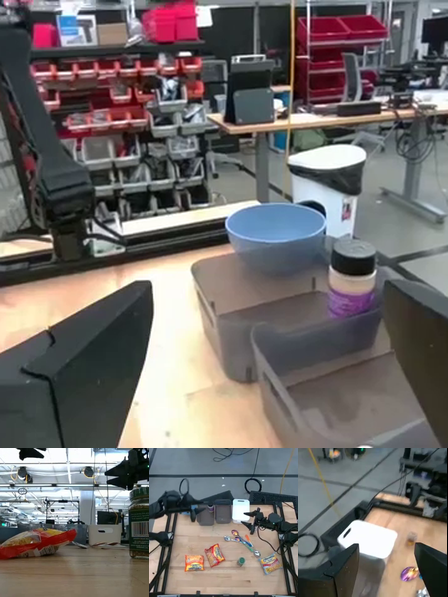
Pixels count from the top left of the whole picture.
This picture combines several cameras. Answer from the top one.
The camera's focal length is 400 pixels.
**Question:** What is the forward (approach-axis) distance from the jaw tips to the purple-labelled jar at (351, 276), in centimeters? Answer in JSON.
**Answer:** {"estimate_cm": 26.5}

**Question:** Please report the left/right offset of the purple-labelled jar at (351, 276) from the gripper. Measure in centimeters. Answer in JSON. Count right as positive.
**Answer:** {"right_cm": 11.4}

